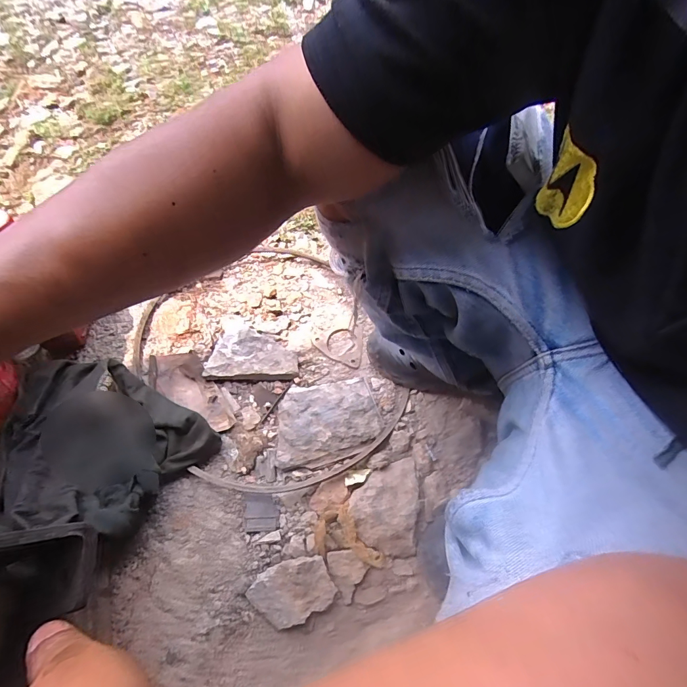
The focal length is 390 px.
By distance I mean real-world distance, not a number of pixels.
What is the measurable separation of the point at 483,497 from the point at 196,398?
50.1cm

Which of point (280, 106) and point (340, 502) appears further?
point (340, 502)

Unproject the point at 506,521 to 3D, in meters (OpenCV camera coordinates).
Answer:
(0.087, 0.095, 0.205)

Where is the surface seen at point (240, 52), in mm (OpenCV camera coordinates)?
(-362, -1025, 1359)

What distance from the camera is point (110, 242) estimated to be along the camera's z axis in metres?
0.200

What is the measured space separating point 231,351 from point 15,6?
209.4cm

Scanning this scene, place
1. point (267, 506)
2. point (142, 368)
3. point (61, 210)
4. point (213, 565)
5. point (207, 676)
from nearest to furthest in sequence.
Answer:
1. point (61, 210)
2. point (207, 676)
3. point (213, 565)
4. point (267, 506)
5. point (142, 368)

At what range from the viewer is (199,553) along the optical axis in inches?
19.61

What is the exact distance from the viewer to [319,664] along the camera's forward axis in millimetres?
458

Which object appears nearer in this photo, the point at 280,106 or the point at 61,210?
the point at 61,210

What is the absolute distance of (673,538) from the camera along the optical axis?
186 millimetres

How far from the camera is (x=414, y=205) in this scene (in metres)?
0.265

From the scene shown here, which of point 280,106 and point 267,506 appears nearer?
point 280,106

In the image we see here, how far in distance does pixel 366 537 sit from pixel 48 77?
180.4 cm

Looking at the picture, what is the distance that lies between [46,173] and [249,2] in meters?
1.238

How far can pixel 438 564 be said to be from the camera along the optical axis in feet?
1.561

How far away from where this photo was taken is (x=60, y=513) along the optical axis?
1.397ft

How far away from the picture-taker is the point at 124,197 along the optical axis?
0.659ft

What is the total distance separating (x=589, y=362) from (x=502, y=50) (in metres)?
0.196

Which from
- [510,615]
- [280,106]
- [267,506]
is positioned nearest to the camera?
[510,615]

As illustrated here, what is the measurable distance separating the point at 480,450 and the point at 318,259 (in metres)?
0.472

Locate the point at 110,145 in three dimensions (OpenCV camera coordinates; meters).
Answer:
(-0.644, -0.546, 1.066)

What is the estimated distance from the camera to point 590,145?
0.603ft
